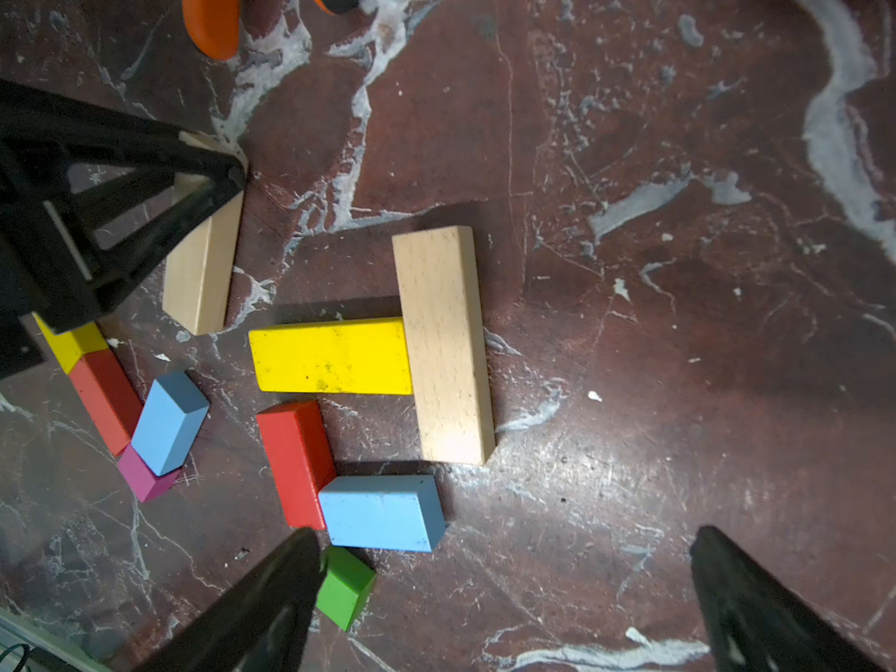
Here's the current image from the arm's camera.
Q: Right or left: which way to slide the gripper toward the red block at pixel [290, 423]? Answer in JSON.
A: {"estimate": "left"}
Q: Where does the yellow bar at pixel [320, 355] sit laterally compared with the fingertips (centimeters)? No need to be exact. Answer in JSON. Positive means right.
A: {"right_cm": -9}
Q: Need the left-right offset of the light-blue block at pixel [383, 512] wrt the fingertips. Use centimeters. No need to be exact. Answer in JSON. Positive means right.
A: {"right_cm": -6}
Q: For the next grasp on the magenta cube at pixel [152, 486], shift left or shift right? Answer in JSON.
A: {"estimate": "left"}
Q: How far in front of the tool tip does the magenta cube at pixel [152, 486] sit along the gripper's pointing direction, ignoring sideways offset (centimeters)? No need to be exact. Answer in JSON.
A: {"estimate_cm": 11}
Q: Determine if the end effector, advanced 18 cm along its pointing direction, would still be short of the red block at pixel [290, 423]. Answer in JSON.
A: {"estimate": false}
